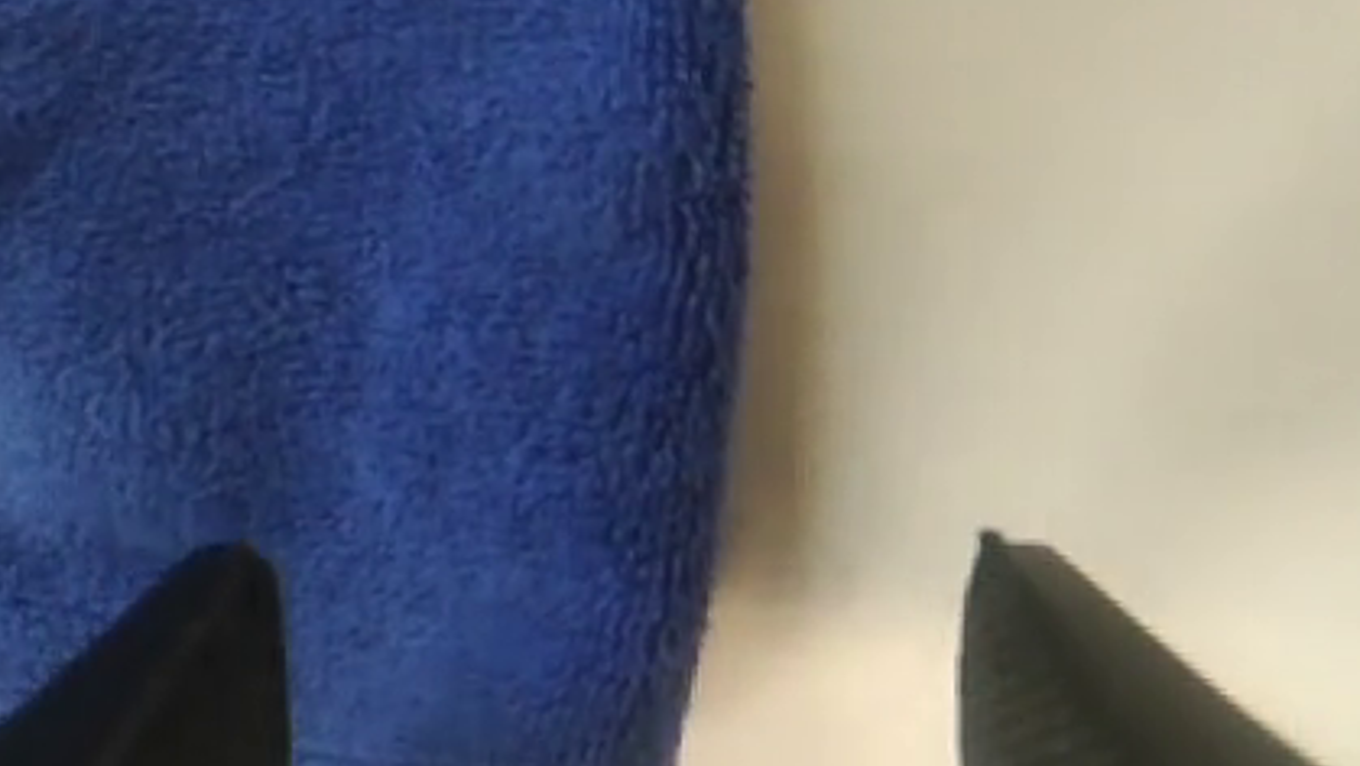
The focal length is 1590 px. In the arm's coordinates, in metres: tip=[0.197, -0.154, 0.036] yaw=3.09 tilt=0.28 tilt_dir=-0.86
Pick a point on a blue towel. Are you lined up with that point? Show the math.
Blue towel: pixel (160, 76)
Going straight down, the gripper lands at: (645, 598)
Gap right in the picture: about -0.043 m
Gap up in the picture: about 0.042 m
Picture right, in the arm's axes = (cos(yaw), sin(yaw)) = (cos(3.09), sin(3.09)) = (-0.999, 0.052)
Picture up, in the arm's axes = (-sin(yaw), cos(yaw)) = (-0.052, -0.999)
Move = gap right * picture right + gap up * picture up = -0.043 * (-0.999, 0.052) + 0.042 * (-0.052, -0.999) = (0.041, -0.044) m
Target = tip + move = (0.197, -0.154) + (0.041, -0.044) = (0.238, -0.198) m
Distance to move = sqrt(0.041^2 + (-0.044)^2) = 0.060 m
Lined up (within 0.02 m)? 0.060 >= 0.02, so no
